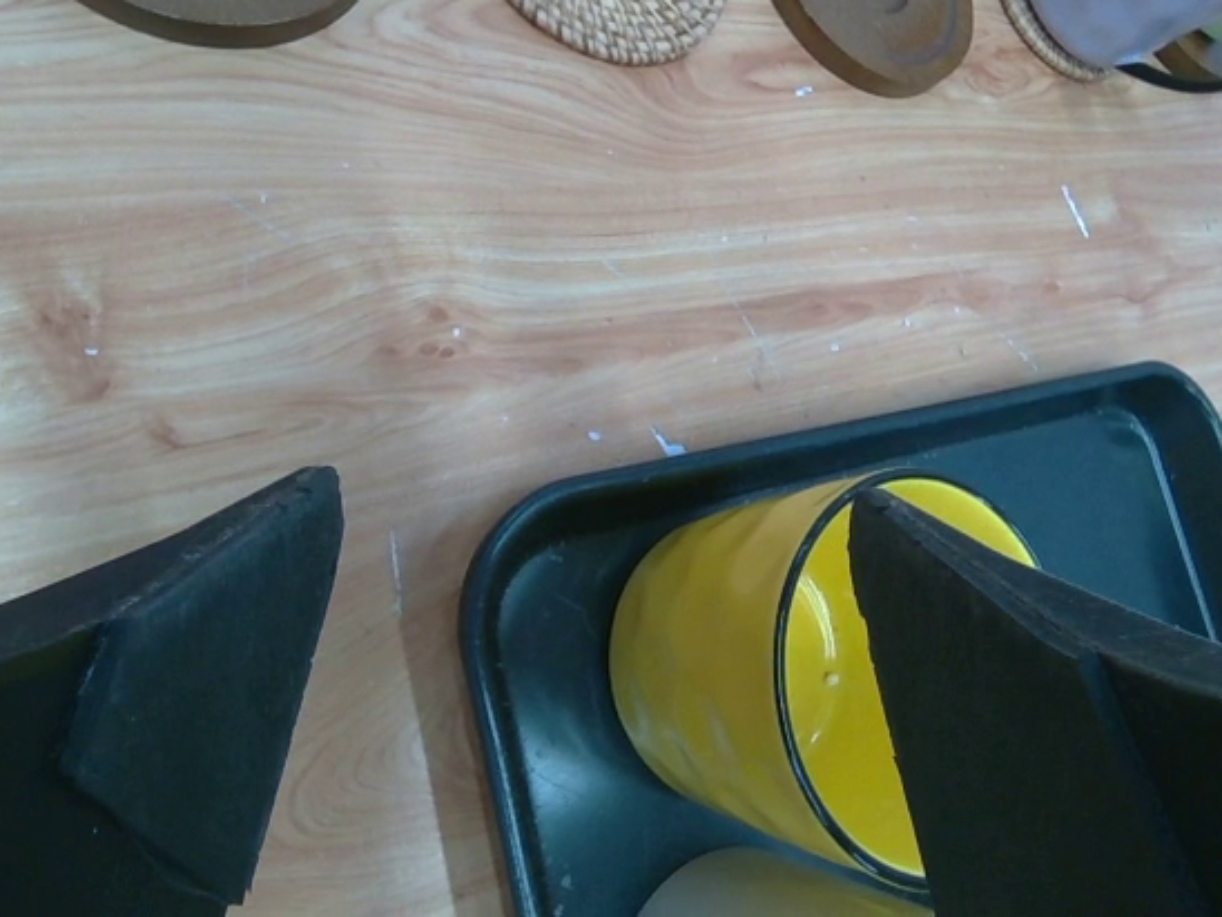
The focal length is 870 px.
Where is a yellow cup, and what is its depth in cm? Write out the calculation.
Location: (743, 677)
Edges: (745, 819), (862, 477)
Size in pixels = √((862 − 745)² + (819 − 477)²) = 361 px
Physical size ≈ 8.2 cm
Depth = focal length × physical size ÷ size in pixels = 870 × 8.2 ÷ 361 = 19.8 cm
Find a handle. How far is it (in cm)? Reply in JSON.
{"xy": [1153, 74], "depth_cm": 40.5}
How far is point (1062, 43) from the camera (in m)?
0.40
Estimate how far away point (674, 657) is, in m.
0.21
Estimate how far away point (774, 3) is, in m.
0.34
